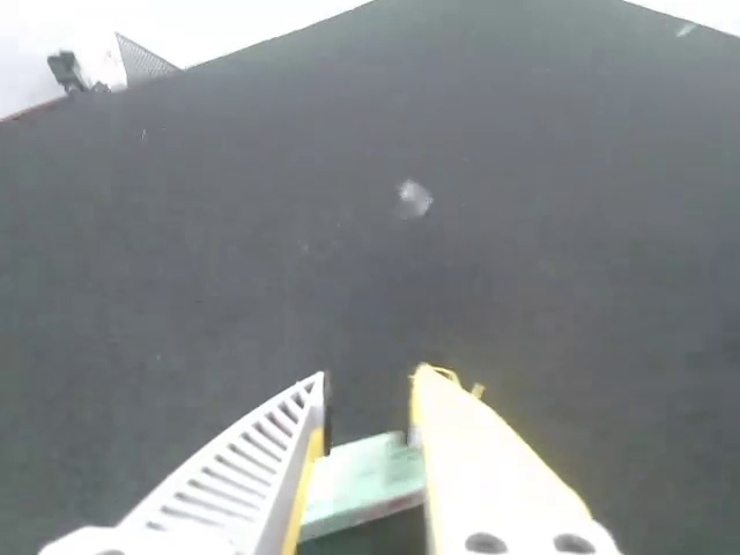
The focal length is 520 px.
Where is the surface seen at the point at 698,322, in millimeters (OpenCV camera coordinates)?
(124, 18, 191)

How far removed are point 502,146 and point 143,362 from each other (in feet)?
0.605

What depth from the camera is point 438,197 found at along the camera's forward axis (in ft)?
0.758

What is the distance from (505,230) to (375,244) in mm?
55

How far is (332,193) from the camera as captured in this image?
0.766 ft

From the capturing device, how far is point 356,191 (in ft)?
0.767

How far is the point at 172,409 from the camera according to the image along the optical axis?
0.169 metres

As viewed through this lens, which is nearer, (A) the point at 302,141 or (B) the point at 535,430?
(B) the point at 535,430

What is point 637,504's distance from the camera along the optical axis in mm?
151

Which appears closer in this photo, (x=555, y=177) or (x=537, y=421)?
(x=537, y=421)

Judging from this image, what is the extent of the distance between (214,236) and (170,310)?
38 mm

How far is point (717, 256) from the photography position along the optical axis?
21.1 centimetres

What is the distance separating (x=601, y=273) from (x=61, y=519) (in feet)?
0.650

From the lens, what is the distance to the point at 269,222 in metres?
0.222

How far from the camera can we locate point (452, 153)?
0.821 ft

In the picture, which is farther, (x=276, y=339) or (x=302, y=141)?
(x=302, y=141)

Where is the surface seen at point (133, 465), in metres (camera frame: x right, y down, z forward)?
(-0.066, 0.057, 0.157)
